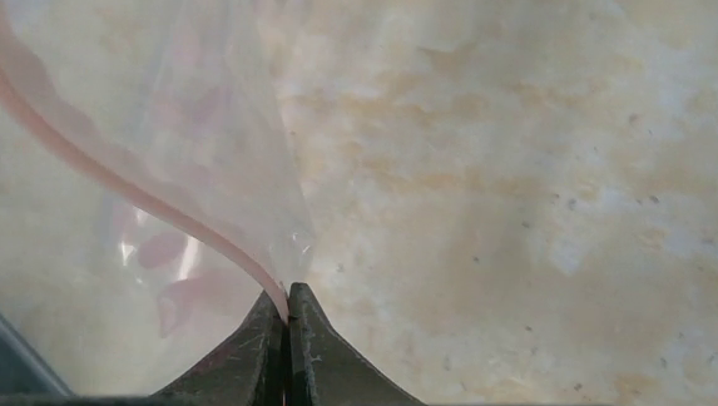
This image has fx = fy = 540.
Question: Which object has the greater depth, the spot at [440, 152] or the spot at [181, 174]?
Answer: spot at [181, 174]

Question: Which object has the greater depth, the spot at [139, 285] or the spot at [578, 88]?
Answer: spot at [139, 285]

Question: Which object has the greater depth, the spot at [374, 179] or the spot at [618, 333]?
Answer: spot at [374, 179]

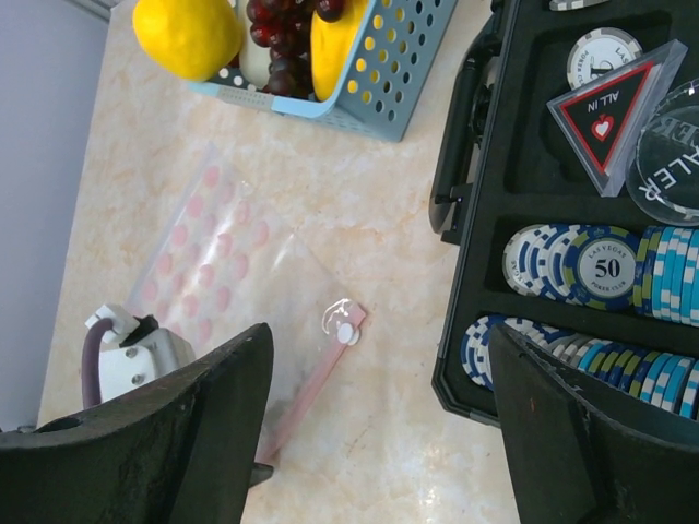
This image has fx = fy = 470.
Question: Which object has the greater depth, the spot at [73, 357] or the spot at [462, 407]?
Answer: spot at [73, 357]

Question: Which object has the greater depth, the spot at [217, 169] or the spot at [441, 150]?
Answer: spot at [217, 169]

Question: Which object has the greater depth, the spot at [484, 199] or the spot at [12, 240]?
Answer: spot at [12, 240]

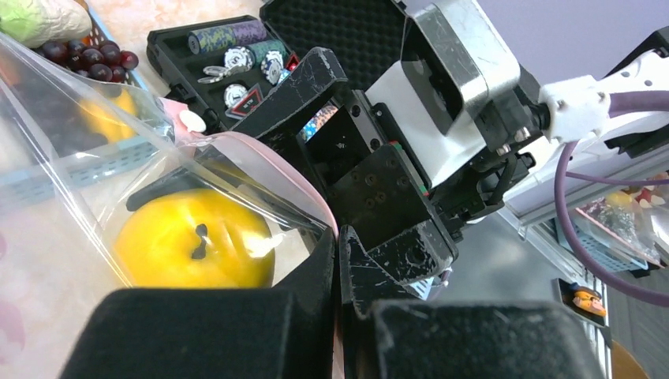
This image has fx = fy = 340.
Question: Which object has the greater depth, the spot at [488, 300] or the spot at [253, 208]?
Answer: spot at [488, 300]

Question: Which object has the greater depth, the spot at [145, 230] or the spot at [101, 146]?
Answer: spot at [101, 146]

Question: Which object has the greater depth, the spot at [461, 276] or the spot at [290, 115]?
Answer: spot at [461, 276]

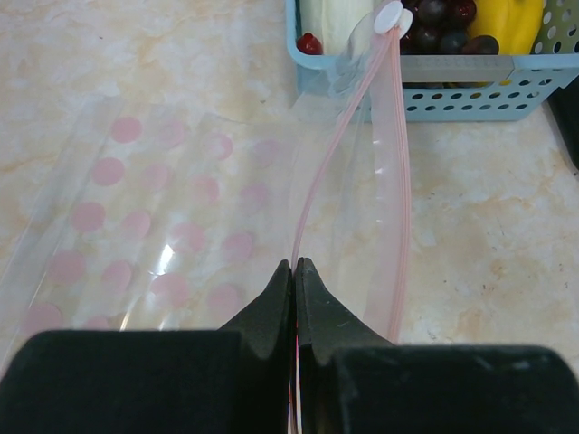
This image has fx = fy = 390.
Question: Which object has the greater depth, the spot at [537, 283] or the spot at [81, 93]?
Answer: spot at [81, 93]

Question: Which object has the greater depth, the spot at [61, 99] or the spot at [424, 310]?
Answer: spot at [61, 99]

